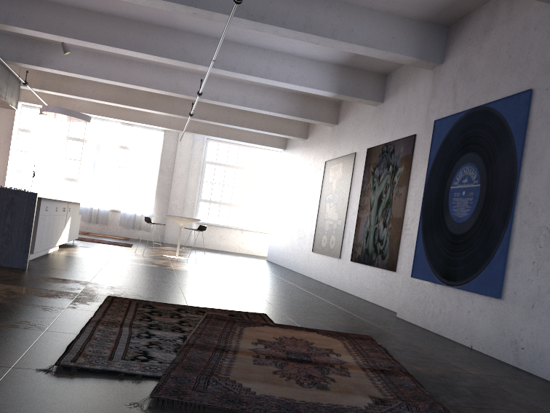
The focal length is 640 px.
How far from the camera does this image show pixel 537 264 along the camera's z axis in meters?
5.77

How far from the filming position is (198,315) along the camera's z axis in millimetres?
6141

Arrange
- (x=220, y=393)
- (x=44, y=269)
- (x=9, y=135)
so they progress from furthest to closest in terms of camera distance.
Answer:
(x=9, y=135) → (x=44, y=269) → (x=220, y=393)

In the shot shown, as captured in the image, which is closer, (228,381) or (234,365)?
(228,381)

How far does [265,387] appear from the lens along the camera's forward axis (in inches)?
142

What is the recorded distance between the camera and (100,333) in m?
4.57

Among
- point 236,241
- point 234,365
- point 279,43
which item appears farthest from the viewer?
point 236,241

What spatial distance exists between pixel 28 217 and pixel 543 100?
20.1ft

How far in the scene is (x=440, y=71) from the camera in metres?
8.68

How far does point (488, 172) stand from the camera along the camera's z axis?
22.7ft

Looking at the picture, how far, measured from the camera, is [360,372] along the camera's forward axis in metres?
4.37

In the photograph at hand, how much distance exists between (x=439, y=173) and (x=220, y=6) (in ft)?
11.2

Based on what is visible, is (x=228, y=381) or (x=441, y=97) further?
(x=441, y=97)

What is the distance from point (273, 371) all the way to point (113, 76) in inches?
419

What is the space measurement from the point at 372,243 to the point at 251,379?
734cm

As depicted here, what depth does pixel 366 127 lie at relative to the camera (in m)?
12.3

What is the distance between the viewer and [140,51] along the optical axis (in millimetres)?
10774

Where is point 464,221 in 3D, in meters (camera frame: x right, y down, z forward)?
(2.17, 0.17, 7.27)

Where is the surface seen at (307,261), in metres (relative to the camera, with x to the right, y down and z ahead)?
(0.77, 1.31, 15.14)

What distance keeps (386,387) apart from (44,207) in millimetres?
7024

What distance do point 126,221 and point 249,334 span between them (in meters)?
16.9

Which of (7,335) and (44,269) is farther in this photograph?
(44,269)

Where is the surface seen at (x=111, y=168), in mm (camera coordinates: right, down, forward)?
(-5372, -1231, 21718)
